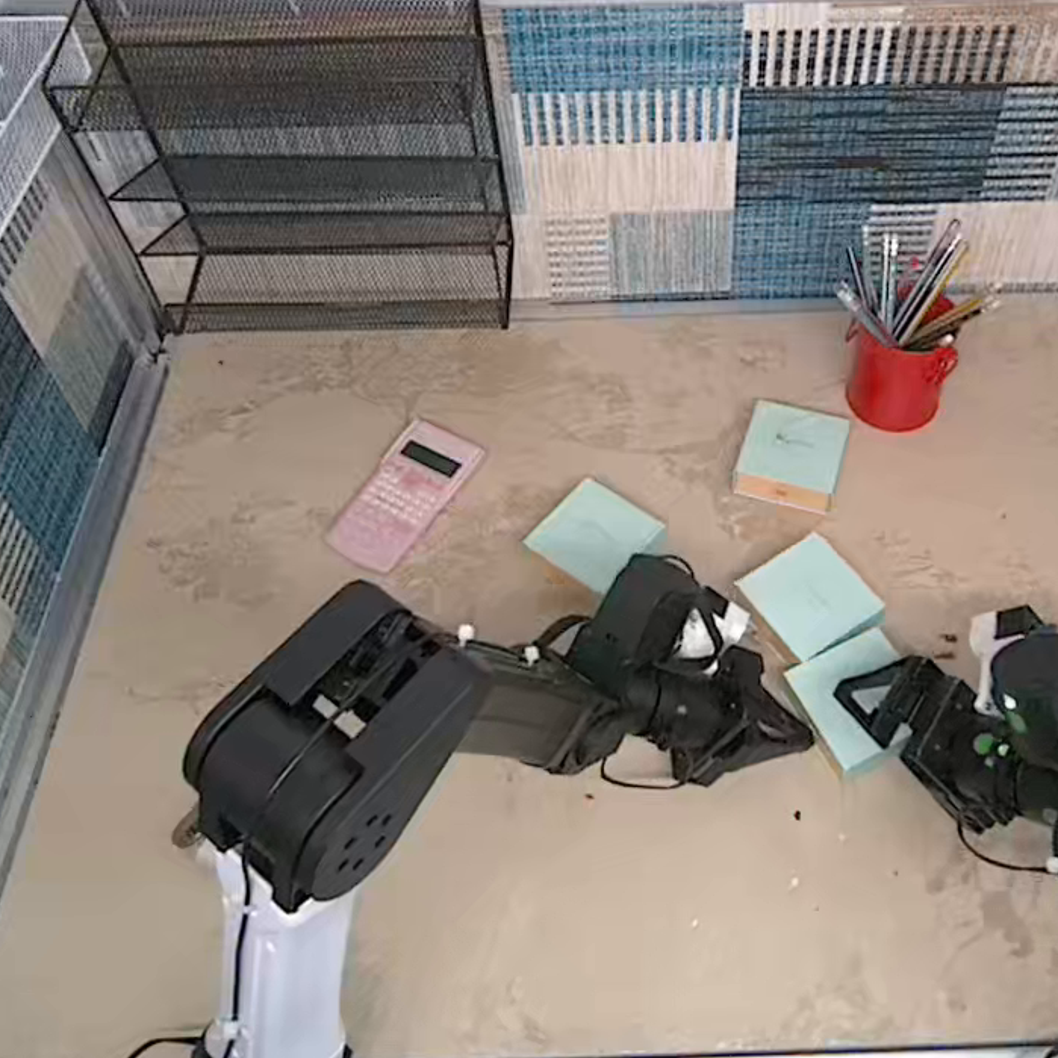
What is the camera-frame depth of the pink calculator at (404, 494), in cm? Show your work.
Actual size ≈ 15.8 cm
Opposite edges: (354, 561), (454, 428)
Apparent size = √((454 − 354)² + (561 − 428)²) = 166 px
Focal length ≈ 1150 px
Depth = focal length × actual size ÷ apparent size = 1150 × 15.8 ÷ 166 = 109.5 cm
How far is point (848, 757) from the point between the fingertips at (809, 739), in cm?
4.1
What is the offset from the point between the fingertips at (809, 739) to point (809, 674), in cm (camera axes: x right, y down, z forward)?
0.2, -4.9, 1.4
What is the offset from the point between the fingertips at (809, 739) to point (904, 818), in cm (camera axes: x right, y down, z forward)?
6.2, 4.1, -6.3
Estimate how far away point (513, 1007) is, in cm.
80.5
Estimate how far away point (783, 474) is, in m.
1.057
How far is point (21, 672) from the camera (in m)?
1.024
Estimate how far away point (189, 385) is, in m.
1.179
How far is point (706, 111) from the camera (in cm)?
109.3
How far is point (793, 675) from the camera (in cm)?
92.3
